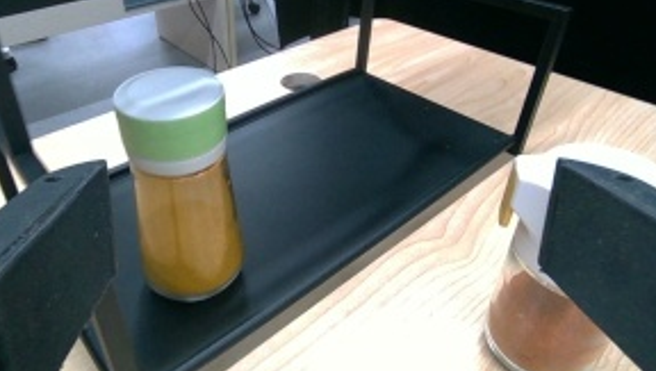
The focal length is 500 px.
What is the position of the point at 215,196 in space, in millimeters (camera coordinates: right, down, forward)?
(-61, 6, 263)

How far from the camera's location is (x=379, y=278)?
350 mm

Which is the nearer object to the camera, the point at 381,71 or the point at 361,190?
the point at 361,190

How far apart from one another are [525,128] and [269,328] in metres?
0.305

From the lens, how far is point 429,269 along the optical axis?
0.359 meters

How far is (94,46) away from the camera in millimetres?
2218

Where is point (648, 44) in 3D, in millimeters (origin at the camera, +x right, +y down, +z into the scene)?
(492, -220, 806)

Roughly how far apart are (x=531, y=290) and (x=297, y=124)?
28.4cm

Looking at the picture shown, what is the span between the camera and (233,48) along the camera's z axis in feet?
6.165

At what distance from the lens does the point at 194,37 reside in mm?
2035

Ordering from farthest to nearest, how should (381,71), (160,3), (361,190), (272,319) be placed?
(160,3) > (381,71) > (361,190) > (272,319)

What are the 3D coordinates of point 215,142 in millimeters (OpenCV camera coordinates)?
(-57, -22, 242)

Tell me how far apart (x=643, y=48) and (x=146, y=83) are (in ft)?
2.719

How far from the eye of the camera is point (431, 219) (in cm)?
40.3

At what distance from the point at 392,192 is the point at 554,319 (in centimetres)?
16.8

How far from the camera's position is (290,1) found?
5.560ft

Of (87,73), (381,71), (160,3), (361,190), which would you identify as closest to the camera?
(361,190)

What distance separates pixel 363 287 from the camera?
34.2cm

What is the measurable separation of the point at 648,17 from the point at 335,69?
0.513m

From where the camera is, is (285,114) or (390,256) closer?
(390,256)

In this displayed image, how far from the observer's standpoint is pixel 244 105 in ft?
1.802

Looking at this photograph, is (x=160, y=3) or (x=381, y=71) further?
(x=160, y=3)

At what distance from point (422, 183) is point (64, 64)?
2.118 metres
